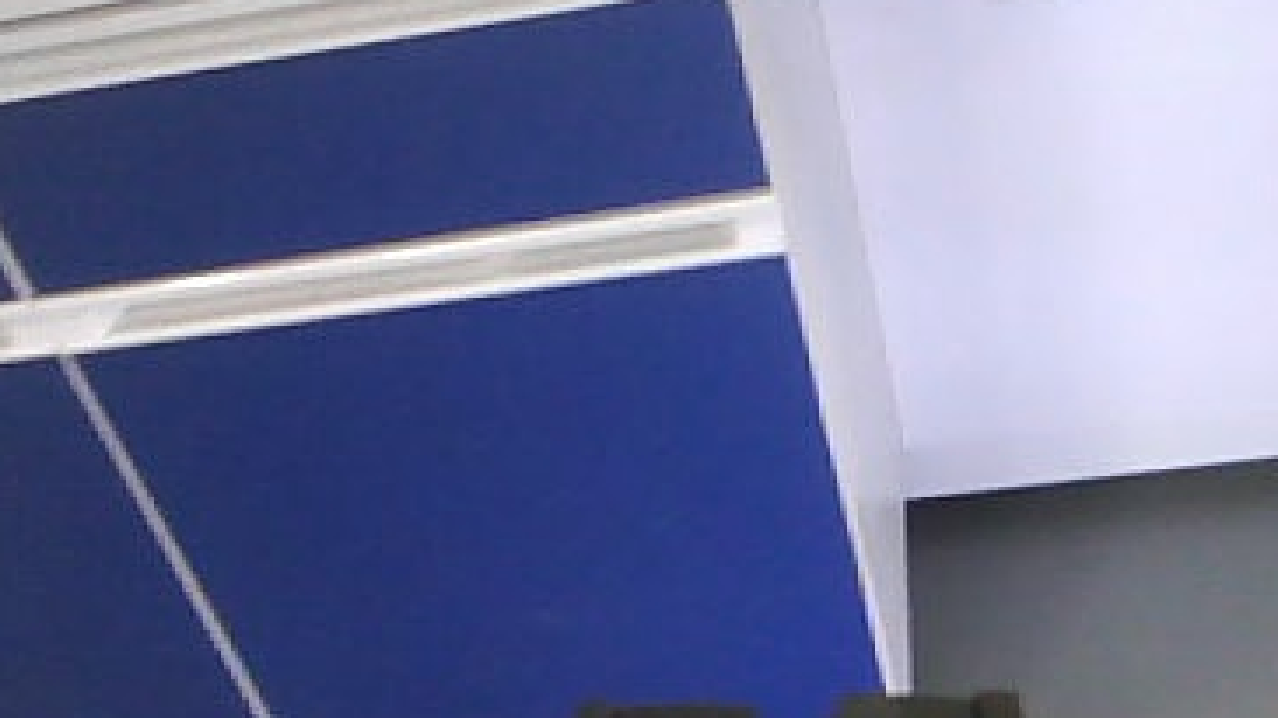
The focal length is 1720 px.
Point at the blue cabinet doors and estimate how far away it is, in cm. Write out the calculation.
Position in the image: (414, 558)
Edges: (217, 612), (827, 469)
Size in the image = sqrt((827 - 217)^2 + (612 - 469)^2) = 627 px
True size ≈ 38.4 cm
Distance = focal length * true size / size in the image = 1720 * 38.4 / 627 = 105.3 cm
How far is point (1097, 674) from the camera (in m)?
1.270
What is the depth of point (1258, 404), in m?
1.341
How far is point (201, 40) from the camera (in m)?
0.801
